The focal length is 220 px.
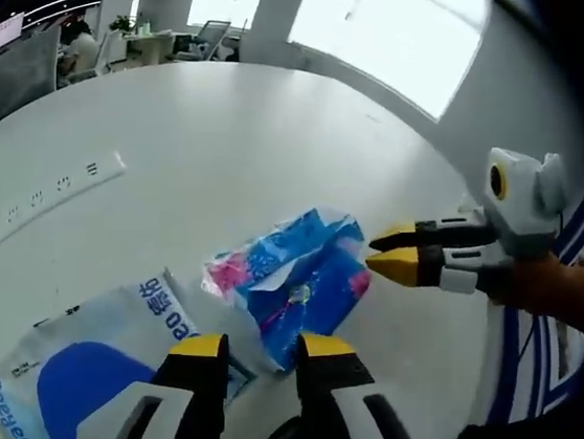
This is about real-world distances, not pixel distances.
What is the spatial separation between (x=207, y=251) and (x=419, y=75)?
6.408 ft

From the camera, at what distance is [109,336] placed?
10.7cm

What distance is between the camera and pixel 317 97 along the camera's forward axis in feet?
1.849

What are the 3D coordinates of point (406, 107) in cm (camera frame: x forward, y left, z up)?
(146.6, -94.6, 91.2)

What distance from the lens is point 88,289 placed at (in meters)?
0.120

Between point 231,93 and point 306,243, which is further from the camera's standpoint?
point 231,93

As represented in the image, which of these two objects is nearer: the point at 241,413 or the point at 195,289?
the point at 241,413

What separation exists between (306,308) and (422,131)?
72.70 inches

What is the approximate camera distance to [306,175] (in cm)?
29.5

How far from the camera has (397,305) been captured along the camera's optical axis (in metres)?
0.210

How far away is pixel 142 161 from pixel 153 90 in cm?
28.1

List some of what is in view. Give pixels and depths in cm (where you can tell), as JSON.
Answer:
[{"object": "white power strip", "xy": [41, 190]}, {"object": "white bench", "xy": [262, 133], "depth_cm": 33.2}, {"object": "clear wipes packet", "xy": [105, 357]}]

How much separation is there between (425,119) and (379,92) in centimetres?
44.9

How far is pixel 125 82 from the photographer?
1.241ft

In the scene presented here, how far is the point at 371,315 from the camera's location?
0.635 feet

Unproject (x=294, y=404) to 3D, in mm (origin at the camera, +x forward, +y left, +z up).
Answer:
(124, -5, -138)

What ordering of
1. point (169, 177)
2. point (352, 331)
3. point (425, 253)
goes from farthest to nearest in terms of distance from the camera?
point (169, 177)
point (352, 331)
point (425, 253)

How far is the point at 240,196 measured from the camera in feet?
0.772
